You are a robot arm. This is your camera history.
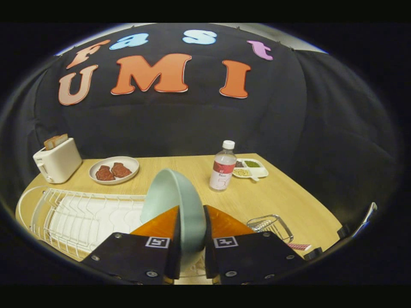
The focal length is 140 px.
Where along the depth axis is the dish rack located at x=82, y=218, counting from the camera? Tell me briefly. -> Estimated at 21.2 cm.
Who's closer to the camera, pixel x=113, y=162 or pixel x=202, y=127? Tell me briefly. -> Pretty sure it's pixel x=113, y=162.
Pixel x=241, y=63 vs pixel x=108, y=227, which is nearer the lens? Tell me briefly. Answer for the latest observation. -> Pixel x=108, y=227 is closer.
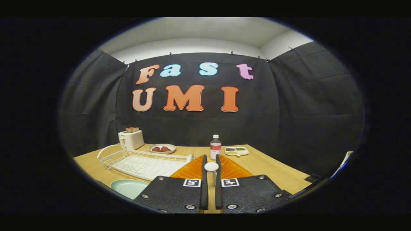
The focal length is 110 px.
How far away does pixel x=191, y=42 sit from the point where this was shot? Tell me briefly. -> Looks like 107.0 cm.
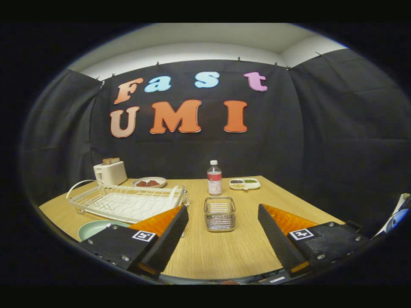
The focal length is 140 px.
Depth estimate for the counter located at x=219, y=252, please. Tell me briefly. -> 23.3 cm.
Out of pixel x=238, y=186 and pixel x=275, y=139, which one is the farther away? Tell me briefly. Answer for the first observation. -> pixel x=275, y=139
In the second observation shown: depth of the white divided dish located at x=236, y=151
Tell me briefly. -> I'd say 68.8 cm.
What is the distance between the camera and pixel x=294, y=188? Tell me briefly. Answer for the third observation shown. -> 86.4 cm.
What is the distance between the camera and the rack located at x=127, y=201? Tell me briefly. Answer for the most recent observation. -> 48.7 cm, roughly.
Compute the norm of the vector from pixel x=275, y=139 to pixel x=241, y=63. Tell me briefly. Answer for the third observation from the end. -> Estimated: 52.4 cm.
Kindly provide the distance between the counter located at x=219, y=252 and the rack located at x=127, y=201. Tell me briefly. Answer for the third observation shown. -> That's roughly 43.7 cm.
